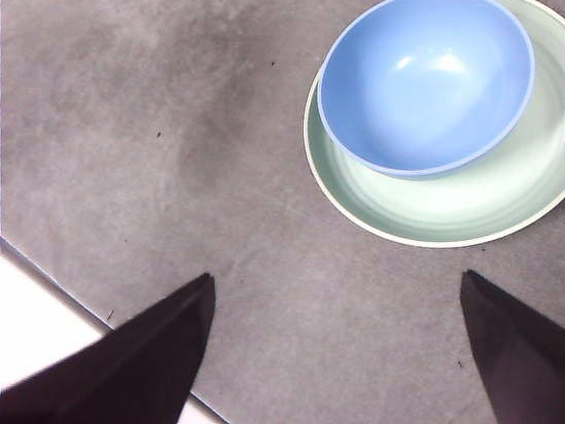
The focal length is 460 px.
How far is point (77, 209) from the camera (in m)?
0.414
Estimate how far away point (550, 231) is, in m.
0.292
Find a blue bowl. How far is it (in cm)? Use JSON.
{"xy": [426, 80], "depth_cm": 35.5}
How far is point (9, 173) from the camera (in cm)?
45.8
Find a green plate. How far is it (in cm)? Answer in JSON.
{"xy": [545, 187], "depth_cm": 29.0}
